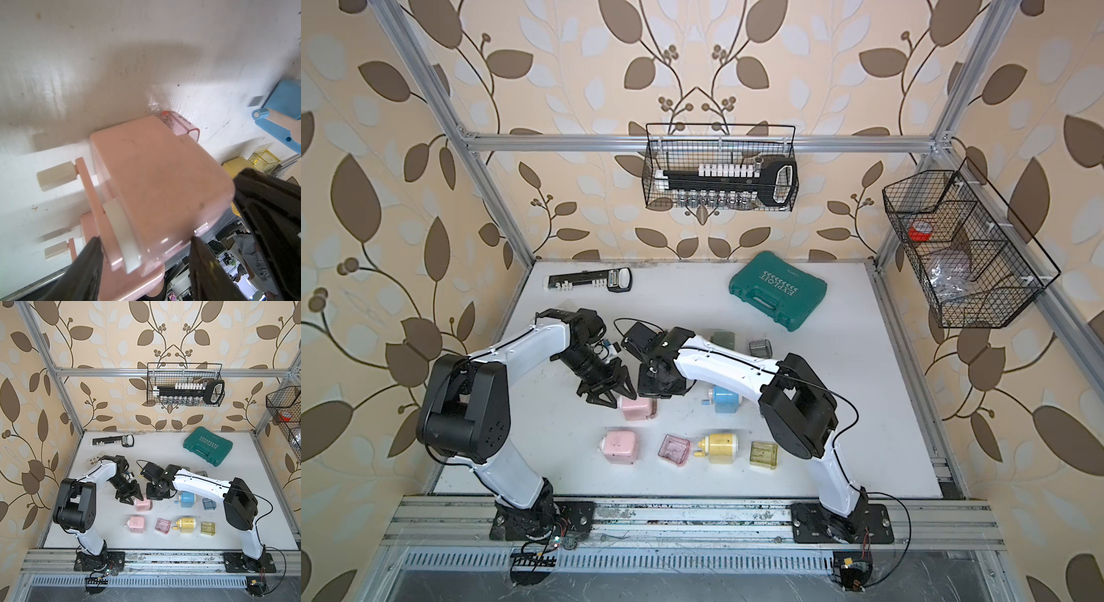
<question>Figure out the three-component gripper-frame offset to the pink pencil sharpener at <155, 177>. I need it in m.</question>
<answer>0.005m to the right / 0.034m up / 0.013m forward</answer>
